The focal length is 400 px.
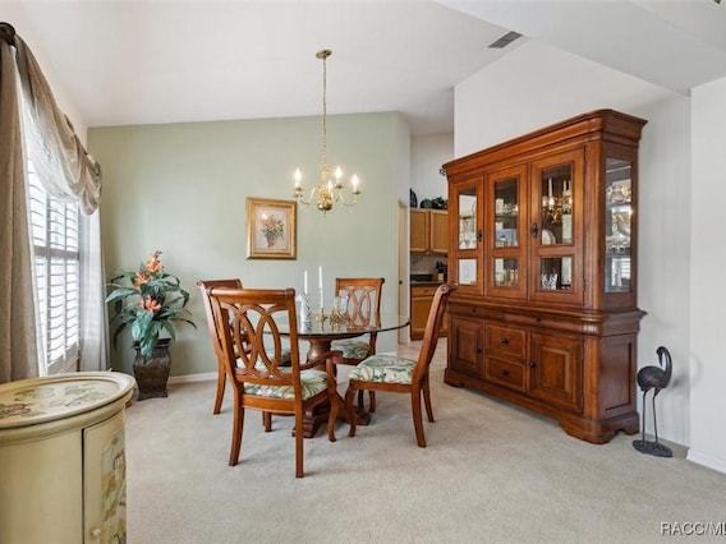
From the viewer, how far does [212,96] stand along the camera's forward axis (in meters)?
3.55

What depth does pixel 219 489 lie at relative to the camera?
2040 mm

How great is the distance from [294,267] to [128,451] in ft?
7.88

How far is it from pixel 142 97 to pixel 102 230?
132 centimetres

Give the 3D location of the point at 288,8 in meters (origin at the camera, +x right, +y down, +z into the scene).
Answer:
(-0.49, -1.70, 2.55)

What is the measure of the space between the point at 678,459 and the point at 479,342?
4.77ft

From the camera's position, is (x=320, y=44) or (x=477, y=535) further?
(x=320, y=44)

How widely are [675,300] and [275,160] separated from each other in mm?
3681

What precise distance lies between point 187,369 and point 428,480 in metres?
2.86

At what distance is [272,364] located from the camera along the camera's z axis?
2228mm

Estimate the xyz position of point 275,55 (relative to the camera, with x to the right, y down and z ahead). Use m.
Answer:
(-0.69, -1.69, 3.08)

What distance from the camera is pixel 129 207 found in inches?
150

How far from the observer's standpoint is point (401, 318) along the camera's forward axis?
322 cm

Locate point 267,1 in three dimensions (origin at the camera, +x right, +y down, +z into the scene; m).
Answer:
(-0.59, -1.67, 2.44)

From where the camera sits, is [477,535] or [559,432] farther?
[559,432]

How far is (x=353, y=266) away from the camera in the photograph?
4.62 metres

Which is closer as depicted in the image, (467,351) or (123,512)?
(123,512)

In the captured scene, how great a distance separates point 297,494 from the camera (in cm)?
200

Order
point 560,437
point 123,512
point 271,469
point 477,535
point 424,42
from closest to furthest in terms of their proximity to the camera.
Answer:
point 123,512
point 477,535
point 271,469
point 560,437
point 424,42

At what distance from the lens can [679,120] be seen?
105 inches

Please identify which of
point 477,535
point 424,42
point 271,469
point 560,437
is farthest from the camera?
point 424,42

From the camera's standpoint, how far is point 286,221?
4.37m

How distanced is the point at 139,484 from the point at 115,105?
3.05 metres
